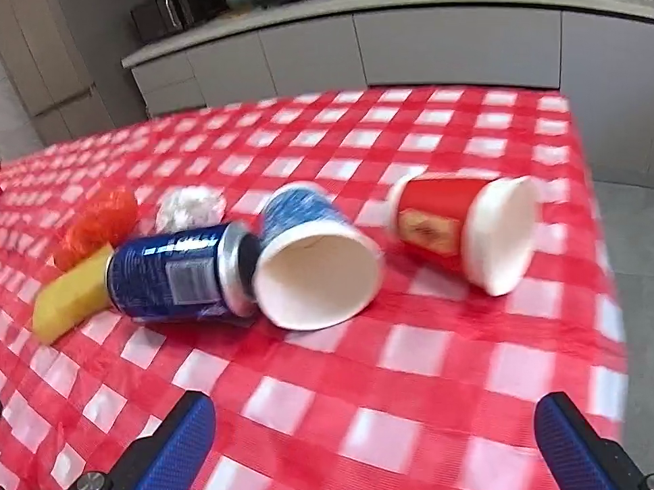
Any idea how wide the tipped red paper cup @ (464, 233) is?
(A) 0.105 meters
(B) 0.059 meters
(B) 0.059 meters
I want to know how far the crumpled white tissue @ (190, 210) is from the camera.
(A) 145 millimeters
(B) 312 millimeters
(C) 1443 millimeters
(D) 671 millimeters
(B) 312 millimeters
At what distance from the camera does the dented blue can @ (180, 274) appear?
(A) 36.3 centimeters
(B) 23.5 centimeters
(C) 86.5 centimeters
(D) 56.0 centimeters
(B) 23.5 centimeters
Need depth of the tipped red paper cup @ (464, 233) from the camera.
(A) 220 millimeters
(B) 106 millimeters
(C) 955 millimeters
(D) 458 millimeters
(A) 220 millimeters
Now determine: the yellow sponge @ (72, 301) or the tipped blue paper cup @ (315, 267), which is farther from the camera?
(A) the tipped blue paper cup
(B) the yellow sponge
(B) the yellow sponge
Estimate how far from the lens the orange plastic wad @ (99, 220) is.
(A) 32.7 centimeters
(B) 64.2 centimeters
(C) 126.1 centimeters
(A) 32.7 centimeters
